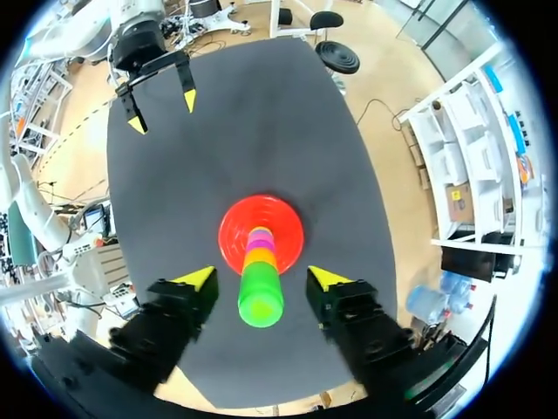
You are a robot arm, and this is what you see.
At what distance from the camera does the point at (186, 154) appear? 38.2 centimetres.
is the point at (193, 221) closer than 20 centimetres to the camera No.
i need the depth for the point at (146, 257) 36.7 centimetres.
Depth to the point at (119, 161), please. 37.8 centimetres.
